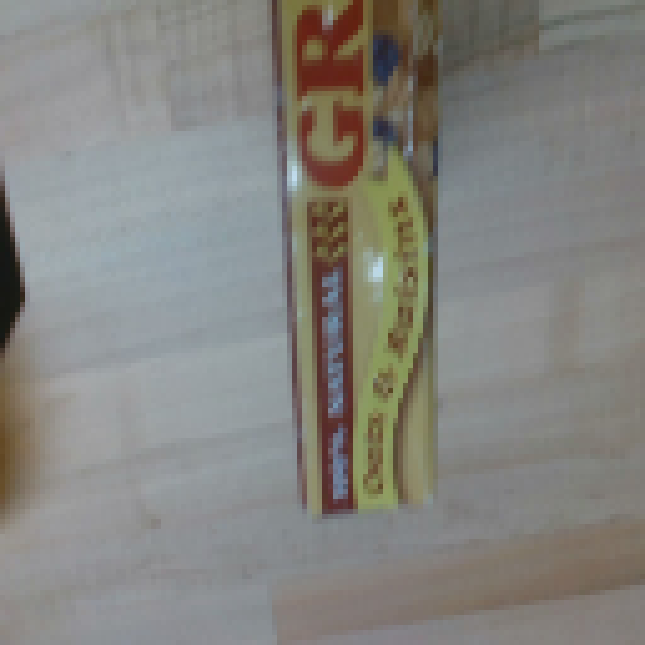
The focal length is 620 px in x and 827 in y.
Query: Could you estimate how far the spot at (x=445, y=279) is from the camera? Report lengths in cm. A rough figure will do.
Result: 27 centimetres.
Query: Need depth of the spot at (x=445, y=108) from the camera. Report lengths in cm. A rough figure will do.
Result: 24 centimetres.
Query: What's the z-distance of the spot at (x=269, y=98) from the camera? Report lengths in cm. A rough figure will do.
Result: 24 centimetres.
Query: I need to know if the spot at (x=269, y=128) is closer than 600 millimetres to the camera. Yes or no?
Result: Yes.
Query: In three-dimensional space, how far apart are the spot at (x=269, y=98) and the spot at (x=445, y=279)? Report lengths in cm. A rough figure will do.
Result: 9 centimetres.
